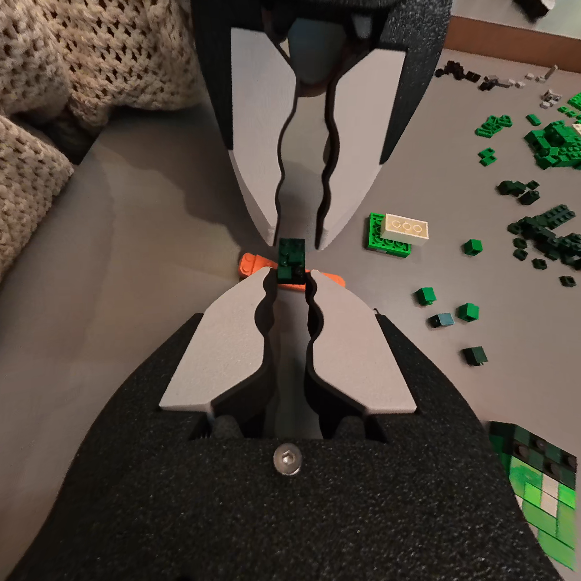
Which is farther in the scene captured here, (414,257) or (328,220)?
(414,257)

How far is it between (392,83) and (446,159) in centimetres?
18.1

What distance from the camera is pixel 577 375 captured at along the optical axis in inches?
6.40

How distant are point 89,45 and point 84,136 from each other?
73mm

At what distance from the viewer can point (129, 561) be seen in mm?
37

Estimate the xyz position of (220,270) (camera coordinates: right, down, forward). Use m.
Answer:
(-0.049, -0.014, 0.169)

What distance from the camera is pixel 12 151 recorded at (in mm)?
119

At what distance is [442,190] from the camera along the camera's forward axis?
221 mm

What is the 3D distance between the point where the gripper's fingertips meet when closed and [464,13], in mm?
436

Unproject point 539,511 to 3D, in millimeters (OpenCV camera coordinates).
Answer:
(118, 105, 116)

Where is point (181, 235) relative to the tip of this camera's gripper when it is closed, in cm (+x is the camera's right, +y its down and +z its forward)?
(-7.9, -3.0, 3.4)

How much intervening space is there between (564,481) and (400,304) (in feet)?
0.379

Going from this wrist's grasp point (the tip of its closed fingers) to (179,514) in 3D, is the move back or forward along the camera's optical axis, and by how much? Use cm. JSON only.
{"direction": "back", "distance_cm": 10.1}

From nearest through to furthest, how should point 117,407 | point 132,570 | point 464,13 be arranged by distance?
point 132,570
point 117,407
point 464,13

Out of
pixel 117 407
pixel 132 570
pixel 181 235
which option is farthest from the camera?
pixel 181 235

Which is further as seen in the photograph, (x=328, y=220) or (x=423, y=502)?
(x=328, y=220)

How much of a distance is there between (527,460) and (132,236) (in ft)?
0.880

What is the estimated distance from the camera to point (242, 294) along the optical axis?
10.4 cm

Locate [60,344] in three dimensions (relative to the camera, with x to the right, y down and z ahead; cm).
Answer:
(-13.2, 3.1, 14.0)

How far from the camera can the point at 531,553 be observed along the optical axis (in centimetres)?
4.1

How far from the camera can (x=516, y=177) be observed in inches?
9.38

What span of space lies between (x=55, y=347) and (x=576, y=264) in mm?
375

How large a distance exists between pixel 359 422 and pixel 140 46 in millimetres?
259

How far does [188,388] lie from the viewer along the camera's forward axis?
0.219 ft

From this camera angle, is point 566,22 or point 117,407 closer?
point 117,407

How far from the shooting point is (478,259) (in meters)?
0.194

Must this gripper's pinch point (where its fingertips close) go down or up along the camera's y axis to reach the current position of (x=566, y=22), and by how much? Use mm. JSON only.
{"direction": "up", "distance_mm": 352}
